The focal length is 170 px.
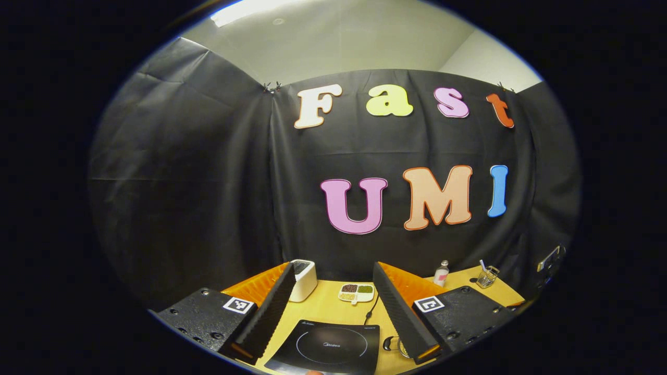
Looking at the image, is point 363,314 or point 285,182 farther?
point 285,182

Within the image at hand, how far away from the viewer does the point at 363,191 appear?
2.356 feet

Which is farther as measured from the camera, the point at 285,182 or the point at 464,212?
the point at 285,182

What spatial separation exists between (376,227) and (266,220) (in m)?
0.533

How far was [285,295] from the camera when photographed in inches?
4.28

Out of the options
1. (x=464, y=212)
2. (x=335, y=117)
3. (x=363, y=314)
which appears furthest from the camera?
(x=335, y=117)

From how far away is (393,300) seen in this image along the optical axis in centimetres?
8.3

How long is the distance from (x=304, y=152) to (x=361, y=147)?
0.284 meters

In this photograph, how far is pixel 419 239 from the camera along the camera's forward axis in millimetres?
650

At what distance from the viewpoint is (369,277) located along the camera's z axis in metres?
0.718

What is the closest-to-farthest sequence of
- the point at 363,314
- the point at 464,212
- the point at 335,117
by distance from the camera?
the point at 363,314
the point at 464,212
the point at 335,117

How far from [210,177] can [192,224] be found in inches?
7.90

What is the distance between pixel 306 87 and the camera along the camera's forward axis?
82.0 cm

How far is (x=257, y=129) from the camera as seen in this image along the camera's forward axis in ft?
2.473

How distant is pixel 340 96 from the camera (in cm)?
75.4

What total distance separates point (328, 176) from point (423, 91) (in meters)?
0.718

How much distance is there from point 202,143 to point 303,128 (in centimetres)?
51.0

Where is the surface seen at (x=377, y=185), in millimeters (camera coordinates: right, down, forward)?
(186, -19, 694)

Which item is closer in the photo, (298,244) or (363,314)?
(363,314)

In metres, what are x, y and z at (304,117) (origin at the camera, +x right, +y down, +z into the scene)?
(-0.154, -0.437, 0.805)

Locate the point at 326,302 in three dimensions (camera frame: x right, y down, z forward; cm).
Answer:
(-2.9, 54.1, 55.2)

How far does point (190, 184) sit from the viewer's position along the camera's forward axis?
39.4 centimetres

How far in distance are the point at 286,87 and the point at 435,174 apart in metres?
1.038
